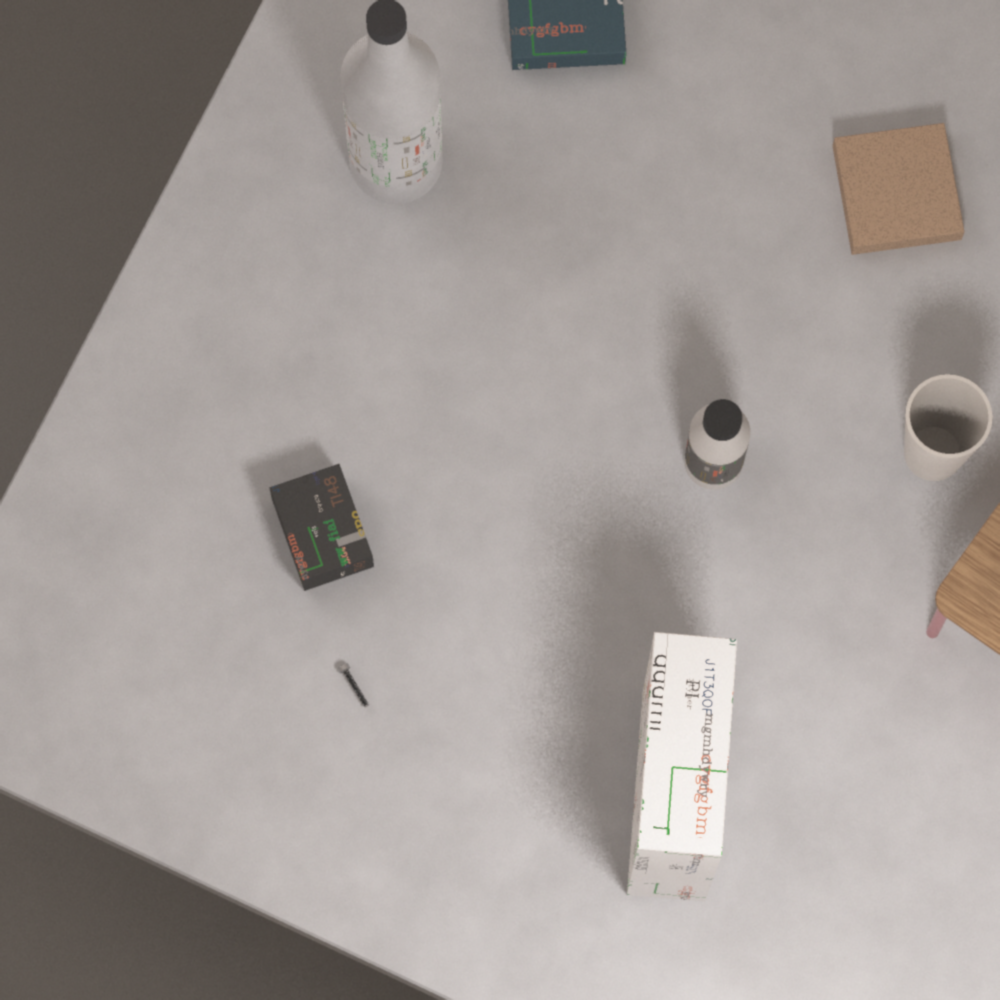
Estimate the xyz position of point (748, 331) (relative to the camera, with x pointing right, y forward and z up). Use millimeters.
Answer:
(200, 2989, 136)

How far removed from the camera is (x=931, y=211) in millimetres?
2994

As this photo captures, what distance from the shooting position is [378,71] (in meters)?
2.80

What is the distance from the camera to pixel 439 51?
3051 millimetres

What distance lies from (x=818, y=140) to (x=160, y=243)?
0.54 meters

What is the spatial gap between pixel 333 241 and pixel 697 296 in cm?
29.8

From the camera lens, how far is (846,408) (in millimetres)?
2973

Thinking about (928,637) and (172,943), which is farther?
(172,943)

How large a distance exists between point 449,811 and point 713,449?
34.8 cm

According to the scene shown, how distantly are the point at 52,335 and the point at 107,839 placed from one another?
90.6cm

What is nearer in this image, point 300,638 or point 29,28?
point 300,638

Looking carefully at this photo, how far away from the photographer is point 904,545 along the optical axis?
294.4cm

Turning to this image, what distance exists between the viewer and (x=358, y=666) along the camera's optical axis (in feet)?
9.57

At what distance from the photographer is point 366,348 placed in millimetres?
2984

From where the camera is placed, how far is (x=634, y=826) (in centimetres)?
281.2

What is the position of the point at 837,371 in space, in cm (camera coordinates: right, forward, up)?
(27.1, 298.1, 10.3)

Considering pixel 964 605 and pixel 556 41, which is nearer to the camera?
pixel 964 605
